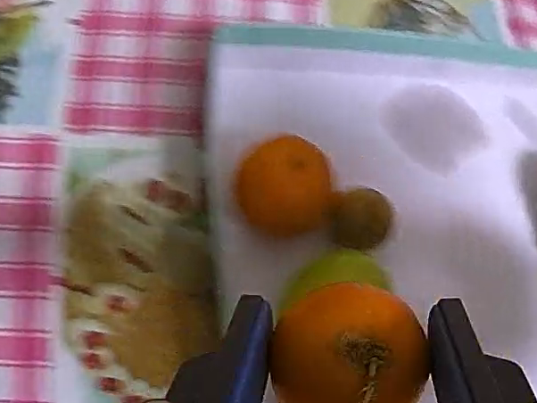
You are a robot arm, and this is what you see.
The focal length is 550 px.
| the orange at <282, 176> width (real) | 1.4 inches. |
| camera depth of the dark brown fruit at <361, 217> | 8.2 inches. |
